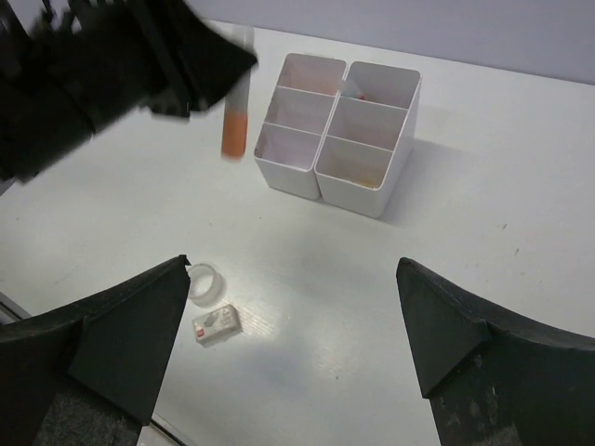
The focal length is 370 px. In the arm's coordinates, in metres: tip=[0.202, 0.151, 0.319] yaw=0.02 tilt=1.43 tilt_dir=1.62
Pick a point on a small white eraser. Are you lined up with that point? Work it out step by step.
Small white eraser: at (218, 325)
Going straight down, the gripper lands at: (356, 380)
Error right in the image ≈ -0.165 m
Error up in the image ≈ 0.064 m
Image right, in the arm's axes = (cos(yaw), sin(yaw)) = (cos(0.02), sin(0.02)) = (1.000, 0.020)
Image up, in the arm's axes = (-sin(yaw), cos(yaw)) = (-0.020, 1.000)
Move = error right * image right + error up * image up = -0.165 * (1.000, 0.020) + 0.064 * (-0.020, 1.000) = (-0.166, 0.061) m
New position = tip + move = (0.202, 0.151) + (-0.166, 0.061) = (0.036, 0.212) m
Distance to move = sqrt((-0.166)^2 + 0.061^2) = 0.177 m
Lined up (within 0.02 m)? 0.177 >= 0.02, so no
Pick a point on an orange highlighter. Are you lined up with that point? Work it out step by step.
Orange highlighter: at (236, 101)
Going straight down, the gripper lands at: (356, 380)
Error right in the image ≈ -0.069 m
Error up in the image ≈ 0.190 m
Image right, in the arm's axes = (cos(yaw), sin(yaw)) = (cos(0.02), sin(0.02)) = (1.000, 0.020)
Image up, in the arm's axes = (-sin(yaw), cos(yaw)) = (-0.020, 1.000)
Move = error right * image right + error up * image up = -0.069 * (1.000, 0.020) + 0.190 * (-0.020, 1.000) = (-0.073, 0.189) m
New position = tip + move = (0.202, 0.151) + (-0.073, 0.189) = (0.129, 0.340) m
Distance to move = sqrt((-0.073)^2 + 0.189^2) = 0.203 m
Lined up (within 0.02 m)? 0.203 >= 0.02, so no
